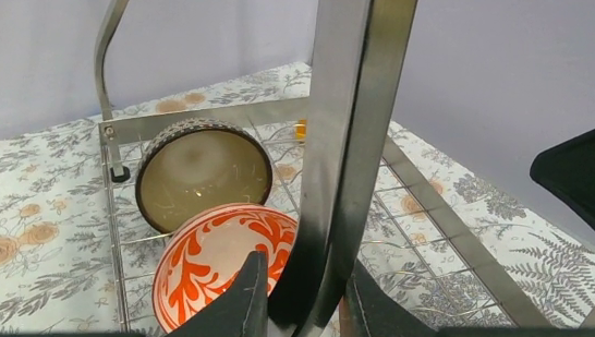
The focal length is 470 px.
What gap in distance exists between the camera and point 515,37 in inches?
22.21

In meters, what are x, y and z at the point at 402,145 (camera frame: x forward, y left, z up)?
(0.622, -0.140, 0.030)

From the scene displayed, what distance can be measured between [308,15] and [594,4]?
419mm

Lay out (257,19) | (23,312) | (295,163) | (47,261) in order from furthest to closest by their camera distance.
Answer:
(257,19) → (295,163) → (47,261) → (23,312)

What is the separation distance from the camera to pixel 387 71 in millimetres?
89

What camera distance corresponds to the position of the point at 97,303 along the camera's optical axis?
0.40 metres

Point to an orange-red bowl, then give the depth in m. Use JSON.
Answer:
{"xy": [220, 261], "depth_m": 0.315}

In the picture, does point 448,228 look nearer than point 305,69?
Yes

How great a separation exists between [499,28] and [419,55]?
0.13m

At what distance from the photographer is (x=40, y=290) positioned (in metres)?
0.40

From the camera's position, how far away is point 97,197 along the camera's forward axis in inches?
19.63

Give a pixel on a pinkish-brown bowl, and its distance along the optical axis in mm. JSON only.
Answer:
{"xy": [202, 168], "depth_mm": 402}

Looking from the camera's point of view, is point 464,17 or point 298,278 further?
point 464,17

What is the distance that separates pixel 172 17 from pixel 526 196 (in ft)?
1.70

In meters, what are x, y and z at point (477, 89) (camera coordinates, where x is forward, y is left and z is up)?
(0.629, -0.244, 0.105)

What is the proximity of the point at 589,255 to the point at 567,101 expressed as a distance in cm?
18.1

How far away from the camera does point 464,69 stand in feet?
2.08

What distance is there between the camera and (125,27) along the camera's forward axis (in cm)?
60.2

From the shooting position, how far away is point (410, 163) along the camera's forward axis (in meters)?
0.59
